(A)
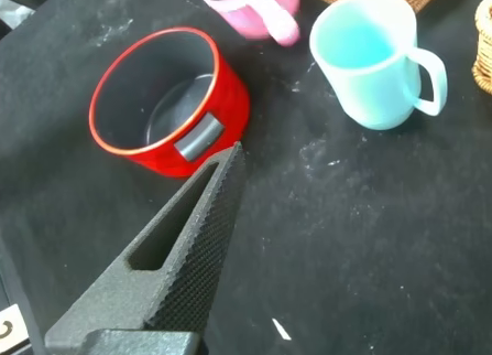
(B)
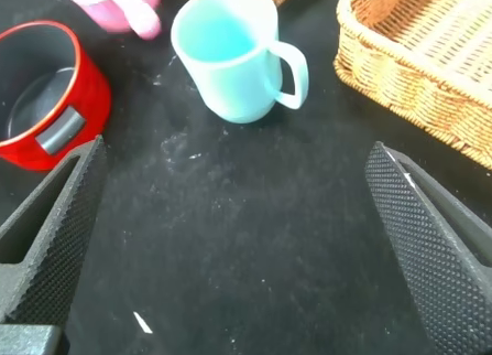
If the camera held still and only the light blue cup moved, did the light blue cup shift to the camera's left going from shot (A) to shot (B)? yes
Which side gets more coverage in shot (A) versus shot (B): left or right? left
